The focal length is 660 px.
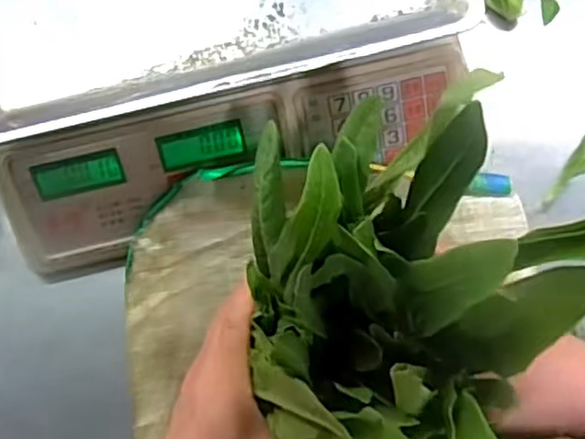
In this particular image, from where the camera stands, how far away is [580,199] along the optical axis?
0.503 metres

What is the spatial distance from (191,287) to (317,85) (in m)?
0.167

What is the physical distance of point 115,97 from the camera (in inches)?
16.45

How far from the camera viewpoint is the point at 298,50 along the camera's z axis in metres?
0.418

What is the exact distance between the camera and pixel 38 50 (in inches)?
16.61

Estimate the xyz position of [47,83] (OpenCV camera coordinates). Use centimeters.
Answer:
(-15.9, -8.9, 41.5)

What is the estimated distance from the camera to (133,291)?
46.4cm

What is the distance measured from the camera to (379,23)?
422 millimetres

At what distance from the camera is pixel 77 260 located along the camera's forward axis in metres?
0.479

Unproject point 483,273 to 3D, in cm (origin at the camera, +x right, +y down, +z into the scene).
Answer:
(7.0, 1.8, 25.5)

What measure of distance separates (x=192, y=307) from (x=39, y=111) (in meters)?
0.170

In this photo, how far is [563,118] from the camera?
51.4 cm

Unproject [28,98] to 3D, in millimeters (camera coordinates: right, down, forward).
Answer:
(-168, -78, 410)

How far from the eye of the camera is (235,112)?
0.436 m
